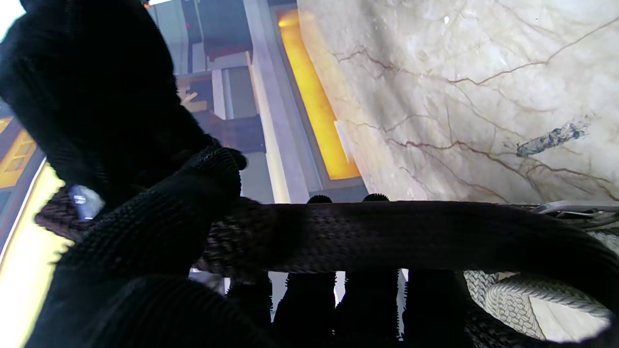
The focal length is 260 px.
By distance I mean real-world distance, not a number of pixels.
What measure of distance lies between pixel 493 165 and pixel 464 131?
3.6 cm

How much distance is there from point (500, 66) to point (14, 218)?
72.1 centimetres

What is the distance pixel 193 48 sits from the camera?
0.77 m

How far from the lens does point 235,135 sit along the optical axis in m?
0.58

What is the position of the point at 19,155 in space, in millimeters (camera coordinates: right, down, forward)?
(-607, -59, 556)

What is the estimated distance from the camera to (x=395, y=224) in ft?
0.29

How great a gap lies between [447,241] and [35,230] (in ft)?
2.08

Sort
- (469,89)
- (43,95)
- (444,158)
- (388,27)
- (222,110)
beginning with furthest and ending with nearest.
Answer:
(222,110) > (388,27) > (444,158) > (469,89) > (43,95)

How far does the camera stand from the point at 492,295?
17.7 cm

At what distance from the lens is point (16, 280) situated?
1.329ft

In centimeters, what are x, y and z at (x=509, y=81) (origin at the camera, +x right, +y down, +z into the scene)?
(12.4, -6.1, 15.7)

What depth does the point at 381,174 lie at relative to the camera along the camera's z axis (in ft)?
1.38

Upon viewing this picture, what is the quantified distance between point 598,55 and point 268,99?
59.7 centimetres

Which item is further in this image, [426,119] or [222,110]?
[222,110]

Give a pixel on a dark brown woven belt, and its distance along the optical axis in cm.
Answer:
(387, 236), 8.9 cm

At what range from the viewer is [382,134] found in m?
0.38

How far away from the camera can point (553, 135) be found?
140 mm

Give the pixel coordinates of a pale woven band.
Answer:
(503, 300)

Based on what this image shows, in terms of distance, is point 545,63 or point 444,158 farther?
point 444,158
